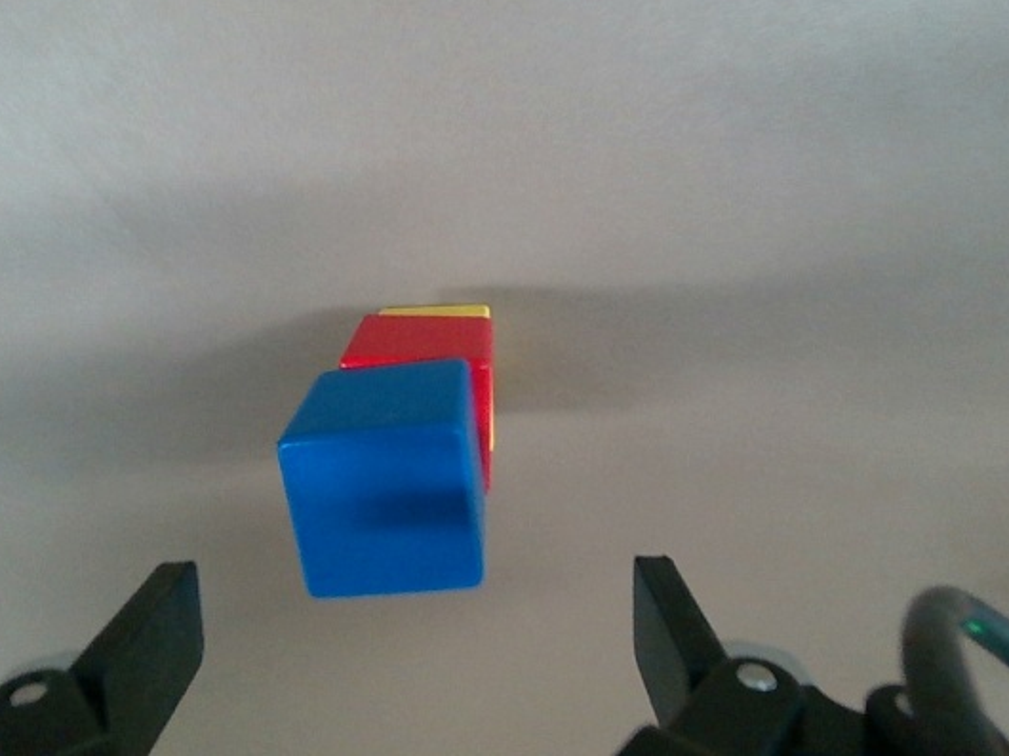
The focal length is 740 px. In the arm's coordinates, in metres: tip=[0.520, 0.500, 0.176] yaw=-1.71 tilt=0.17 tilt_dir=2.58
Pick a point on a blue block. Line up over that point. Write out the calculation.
Blue block: at (377, 450)
Where the gripper would land: (429, 506)
Offset right in the picture: about -0.012 m
Offset up in the picture: about 0.015 m
Picture right, in the arm's axes = (cos(yaw), sin(yaw)) = (cos(-1.71), sin(-1.71)) = (-0.139, -0.990)
Picture up, in the arm's axes = (-sin(yaw), cos(yaw)) = (0.990, -0.139)
Move = offset right * picture right + offset up * picture up = -0.012 * (-0.139, -0.990) + 0.015 * (0.990, -0.139) = (0.017, 0.010) m
Target = tip + move = (0.520, 0.500) + (0.017, 0.010) = (0.537, 0.510) m
Distance to move = sqrt(0.017^2 + 0.010^2) = 0.01972 m
Already lined up (within 0.02 m)? 0.01972 < 0.02, so yes
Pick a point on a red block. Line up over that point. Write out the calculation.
Red block: at (387, 338)
Where the gripper would land: (429, 506)
Offset right in the picture: about -0.022 m
Offset up in the picture: about 0.021 m
Picture right, in the arm's axes = (cos(yaw), sin(yaw)) = (cos(-1.71), sin(-1.71)) = (-0.139, -0.990)
Picture up, in the arm's axes = (-sin(yaw), cos(yaw)) = (0.990, -0.139)
Move = offset right * picture right + offset up * picture up = -0.022 * (-0.139, -0.990) + 0.021 * (0.990, -0.139) = (0.024, 0.019) m
Target = tip + move = (0.520, 0.500) + (0.024, 0.019) = (0.544, 0.519) m
Distance to move = sqrt(0.024^2 + 0.019^2) = 0.031 m
Already lined up (within 0.02 m)? 0.031 >= 0.02, so no
